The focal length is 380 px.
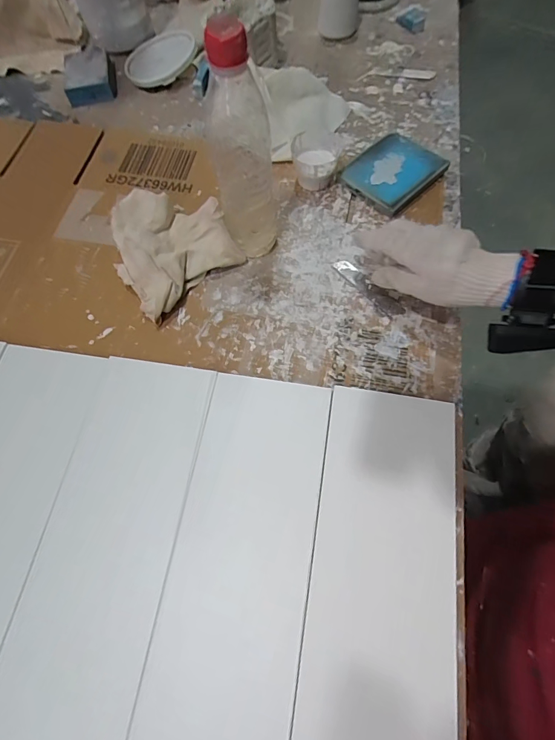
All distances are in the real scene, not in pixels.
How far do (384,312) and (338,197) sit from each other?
184mm

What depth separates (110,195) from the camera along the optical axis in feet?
1.716

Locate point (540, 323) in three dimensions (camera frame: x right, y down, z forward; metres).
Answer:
(0.247, -0.044, 0.359)

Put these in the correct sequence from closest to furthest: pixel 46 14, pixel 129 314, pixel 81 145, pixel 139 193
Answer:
1. pixel 129 314
2. pixel 139 193
3. pixel 81 145
4. pixel 46 14

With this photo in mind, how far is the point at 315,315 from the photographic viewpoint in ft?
1.444

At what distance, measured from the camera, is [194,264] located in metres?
0.457

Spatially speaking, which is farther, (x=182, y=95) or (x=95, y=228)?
(x=182, y=95)

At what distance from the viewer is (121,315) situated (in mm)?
448

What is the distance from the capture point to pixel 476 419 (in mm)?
1185

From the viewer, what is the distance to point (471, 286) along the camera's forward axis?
0.353 m

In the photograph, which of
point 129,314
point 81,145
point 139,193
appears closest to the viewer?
point 129,314

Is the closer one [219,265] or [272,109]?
[219,265]

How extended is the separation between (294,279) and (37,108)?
1.724ft

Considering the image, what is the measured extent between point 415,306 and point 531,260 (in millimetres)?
122

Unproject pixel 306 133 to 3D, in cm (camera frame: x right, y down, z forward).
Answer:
(3.8, -30.8, 49.8)

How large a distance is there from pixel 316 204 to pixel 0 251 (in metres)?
0.413

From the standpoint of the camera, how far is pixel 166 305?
1.416 ft

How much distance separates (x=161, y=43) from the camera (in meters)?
0.638

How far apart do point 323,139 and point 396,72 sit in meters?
0.251

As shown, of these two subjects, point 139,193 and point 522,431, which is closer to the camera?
point 139,193

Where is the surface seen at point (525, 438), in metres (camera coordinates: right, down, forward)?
(0.392, 0.108, 0.606)

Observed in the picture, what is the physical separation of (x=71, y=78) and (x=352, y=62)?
455 millimetres

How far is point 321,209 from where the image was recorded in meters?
0.501
